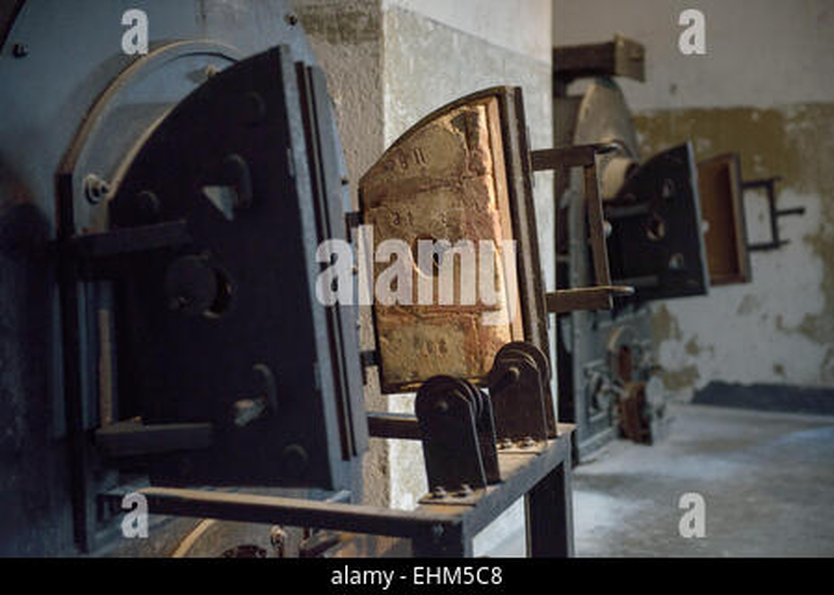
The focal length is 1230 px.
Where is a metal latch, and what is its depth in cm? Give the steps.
Pixel: (595, 229)
Edge pixels: (576, 147), (593, 309)
Size in the image = sqrt((593 - 576)^2 + (309 - 147)^2) = 163 px
True size: about 32.0 cm
Distance = focal length * true size / size in the image = 1230 * 32.0 / 163 = 241.5 cm
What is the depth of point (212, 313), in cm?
195.4
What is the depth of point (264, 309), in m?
1.914
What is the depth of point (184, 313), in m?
1.964
